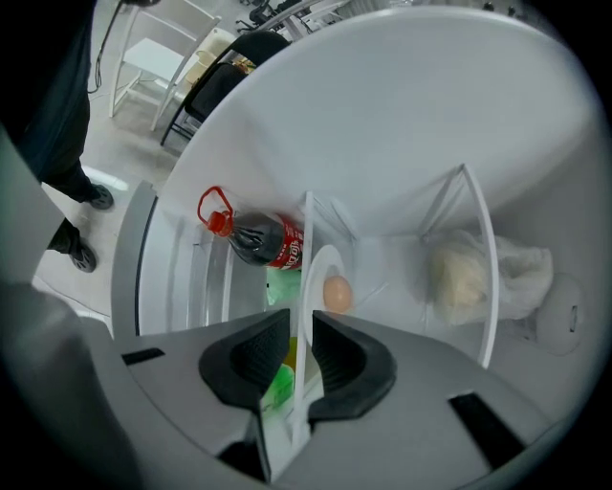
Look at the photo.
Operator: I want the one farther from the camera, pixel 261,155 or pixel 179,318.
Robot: pixel 179,318
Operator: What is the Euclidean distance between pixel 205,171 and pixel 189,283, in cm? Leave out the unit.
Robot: 27.2
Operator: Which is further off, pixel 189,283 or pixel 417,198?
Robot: pixel 189,283
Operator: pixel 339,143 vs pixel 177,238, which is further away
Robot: pixel 177,238
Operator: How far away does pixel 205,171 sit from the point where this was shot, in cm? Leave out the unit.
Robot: 15.8
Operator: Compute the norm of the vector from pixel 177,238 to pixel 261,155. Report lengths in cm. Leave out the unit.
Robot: 29.8
